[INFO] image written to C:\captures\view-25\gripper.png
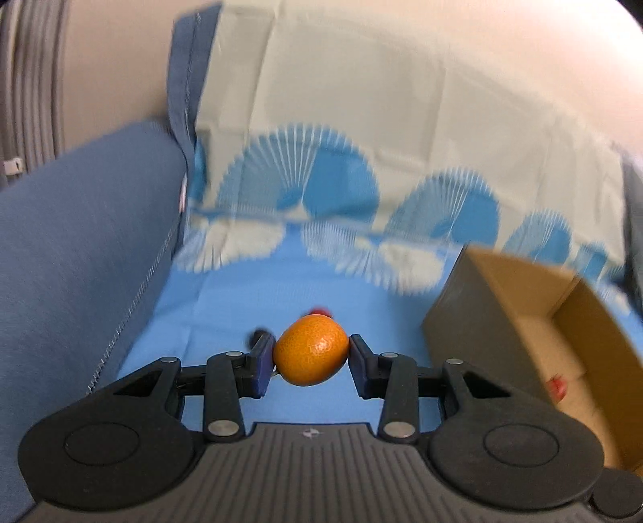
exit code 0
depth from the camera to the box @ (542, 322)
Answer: In this image, the depth of the box @ (542, 322) is roughly 41.0 centimeters.
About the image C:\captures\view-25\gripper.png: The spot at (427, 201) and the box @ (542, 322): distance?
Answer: The actual distance between the spot at (427, 201) and the box @ (542, 322) is close to 31.3 centimeters.
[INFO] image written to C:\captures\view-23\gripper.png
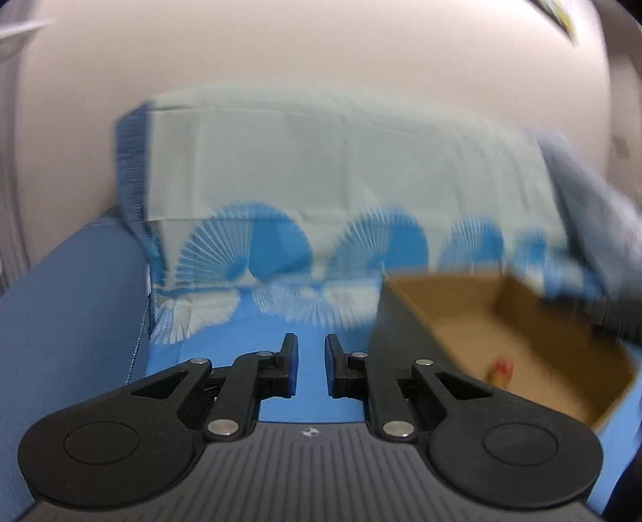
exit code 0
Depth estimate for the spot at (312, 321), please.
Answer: The spot at (312, 321) has a depth from the camera of 53.2 centimeters.
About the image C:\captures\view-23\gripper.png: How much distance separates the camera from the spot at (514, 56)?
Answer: The distance from the camera to the spot at (514, 56) is 73.3 centimeters.
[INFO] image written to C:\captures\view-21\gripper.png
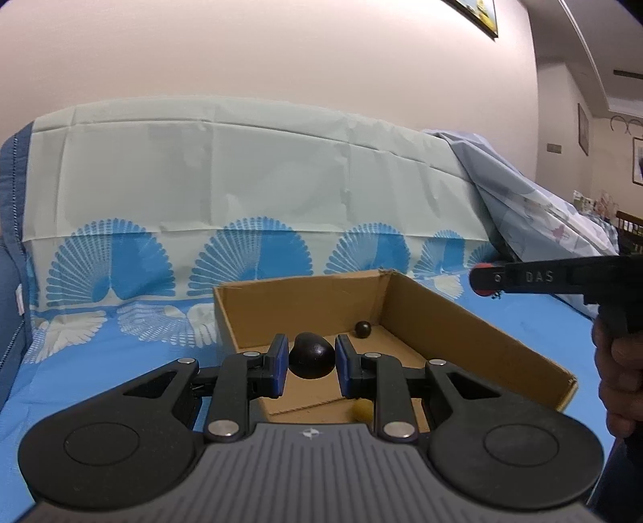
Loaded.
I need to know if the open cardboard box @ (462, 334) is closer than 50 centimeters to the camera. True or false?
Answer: true
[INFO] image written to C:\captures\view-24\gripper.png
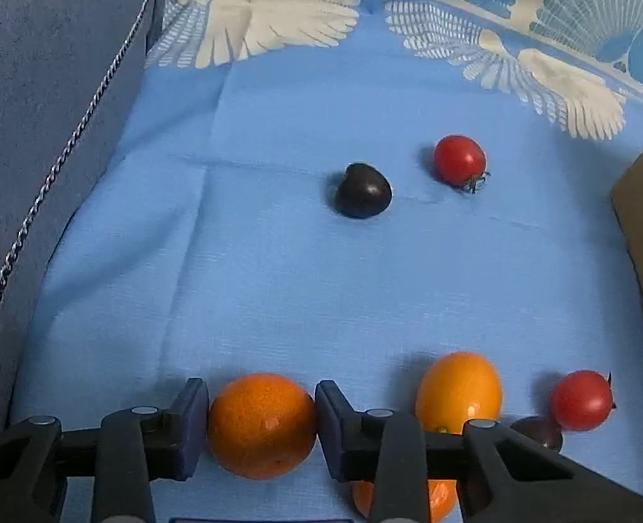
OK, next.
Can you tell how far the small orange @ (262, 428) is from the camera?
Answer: The small orange @ (262, 428) sits 13.0 centimeters from the camera.
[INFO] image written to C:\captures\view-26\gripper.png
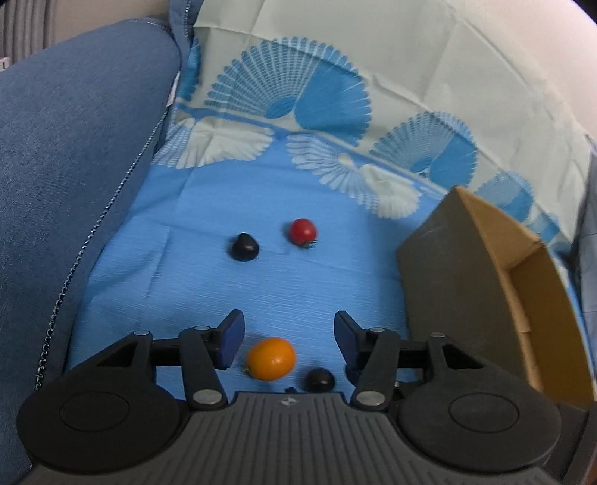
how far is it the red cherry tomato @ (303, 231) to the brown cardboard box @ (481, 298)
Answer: Measured point to point, the red cherry tomato @ (303, 231) and the brown cardboard box @ (481, 298) are 20.7 centimeters apart.
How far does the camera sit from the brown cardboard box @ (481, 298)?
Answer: The estimated depth of the brown cardboard box @ (481, 298) from the camera is 22.2 centimeters.
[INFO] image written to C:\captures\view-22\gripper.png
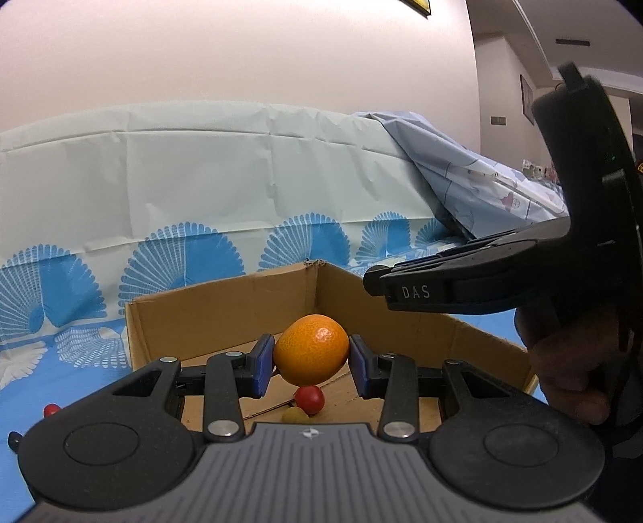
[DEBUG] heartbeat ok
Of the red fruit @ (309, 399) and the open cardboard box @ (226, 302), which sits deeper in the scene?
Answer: Comparing the open cardboard box @ (226, 302) and the red fruit @ (309, 399), the more distant object is the open cardboard box.
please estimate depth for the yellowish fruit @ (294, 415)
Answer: From where the picture was taken, the yellowish fruit @ (294, 415) is about 27.5 centimeters away.
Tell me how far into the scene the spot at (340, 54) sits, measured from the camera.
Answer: The distance between the lens and the spot at (340, 54) is 86.5 centimeters.
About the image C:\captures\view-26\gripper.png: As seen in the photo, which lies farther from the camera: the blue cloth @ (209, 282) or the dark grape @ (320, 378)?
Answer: Of the blue cloth @ (209, 282) and the dark grape @ (320, 378), the one with the larger depth is the blue cloth.
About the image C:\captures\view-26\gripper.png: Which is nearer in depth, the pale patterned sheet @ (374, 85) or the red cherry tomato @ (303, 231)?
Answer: Between the pale patterned sheet @ (374, 85) and the red cherry tomato @ (303, 231), the one that comes first in depth is the red cherry tomato.
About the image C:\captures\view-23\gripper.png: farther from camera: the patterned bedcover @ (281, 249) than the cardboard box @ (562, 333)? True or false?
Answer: true
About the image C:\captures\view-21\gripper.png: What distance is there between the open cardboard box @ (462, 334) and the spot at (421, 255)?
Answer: From the open cardboard box @ (462, 334) to the spot at (421, 255) it is 51.4 centimeters.
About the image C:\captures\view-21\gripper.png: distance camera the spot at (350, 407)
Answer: Relative to the camera, the spot at (350, 407) sits at a depth of 32.8 centimeters.
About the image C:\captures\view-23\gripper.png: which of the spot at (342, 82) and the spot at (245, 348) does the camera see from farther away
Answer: From the camera's viewpoint, the farther of the spot at (342, 82) and the spot at (245, 348) is the spot at (342, 82).
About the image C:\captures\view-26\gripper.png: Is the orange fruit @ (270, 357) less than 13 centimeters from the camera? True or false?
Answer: false
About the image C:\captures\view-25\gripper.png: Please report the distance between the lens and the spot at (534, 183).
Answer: The estimated depth of the spot at (534, 183) from the camera is 52.6 centimeters.
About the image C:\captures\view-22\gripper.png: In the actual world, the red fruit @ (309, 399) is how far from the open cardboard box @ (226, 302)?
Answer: The distance of the red fruit @ (309, 399) from the open cardboard box @ (226, 302) is about 17.2 centimeters.
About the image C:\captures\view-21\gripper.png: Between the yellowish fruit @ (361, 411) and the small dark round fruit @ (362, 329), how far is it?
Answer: The straight-line distance between the small dark round fruit @ (362, 329) and the yellowish fruit @ (361, 411) is 17.8 centimeters.
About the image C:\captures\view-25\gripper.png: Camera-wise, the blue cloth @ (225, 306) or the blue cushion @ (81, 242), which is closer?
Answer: Looking at the blue cloth @ (225, 306) and the blue cushion @ (81, 242), the camera sits closer to the blue cushion.
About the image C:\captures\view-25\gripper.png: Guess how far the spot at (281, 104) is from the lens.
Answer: The photo places the spot at (281, 104) at a depth of 42.1 centimeters.
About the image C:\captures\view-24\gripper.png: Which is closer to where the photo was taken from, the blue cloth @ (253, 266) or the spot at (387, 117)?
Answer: Comparing how far the blue cloth @ (253, 266) and the spot at (387, 117) are from the camera, the nearer is the blue cloth @ (253, 266).
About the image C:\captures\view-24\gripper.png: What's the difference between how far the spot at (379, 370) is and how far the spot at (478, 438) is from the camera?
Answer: The extra depth of the spot at (379, 370) over the spot at (478, 438) is 11.1 centimeters.
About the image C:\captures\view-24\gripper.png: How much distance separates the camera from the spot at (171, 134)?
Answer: The camera sees the spot at (171, 134) at a depth of 25.4 centimeters.
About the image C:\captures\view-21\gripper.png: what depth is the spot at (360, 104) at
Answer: Judging by eye, the spot at (360, 104) is 82.7 centimeters from the camera.
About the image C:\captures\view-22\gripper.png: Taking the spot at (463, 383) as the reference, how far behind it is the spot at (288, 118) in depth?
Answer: The spot at (288, 118) sits deeper in the scene than the spot at (463, 383), by 59.9 centimeters.
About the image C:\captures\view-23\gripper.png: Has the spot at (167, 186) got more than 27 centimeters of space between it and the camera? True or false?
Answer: true
